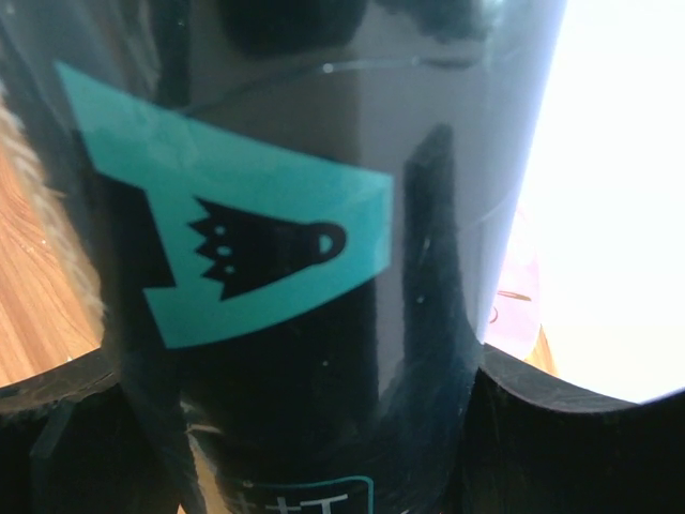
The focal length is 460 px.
From where this photo was taken, how far away is the spot at (647, 351)?
Its depth is about 64.5 cm.
how far between the spot at (228, 153) and the spot at (499, 235)
Looks like 4.1 cm.
Is the spot at (332, 258) or the spot at (492, 390) the nearer one?
The spot at (332, 258) is the nearer one.
Depth reading at the spot at (482, 97)?
5.1 cm from the camera.
Which one is less deep in the scene, the spot at (499, 235) or the spot at (228, 153)?
That would be the spot at (228, 153).
Could you work out the distance between the spot at (647, 351) and the spot at (290, 209)?
The distance is about 74.7 cm.
the depth at the spot at (290, 209)?
4.9 cm from the camera.
